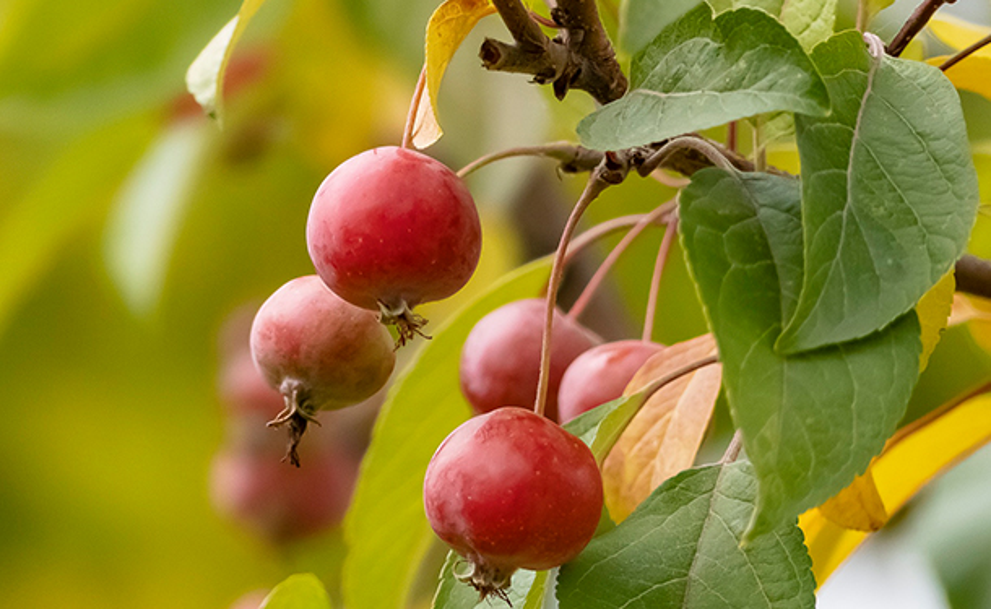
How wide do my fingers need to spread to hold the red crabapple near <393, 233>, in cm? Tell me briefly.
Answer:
About 2.4 cm, judging by the image.
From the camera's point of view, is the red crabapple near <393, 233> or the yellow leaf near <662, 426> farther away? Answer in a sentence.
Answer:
That's the yellow leaf.
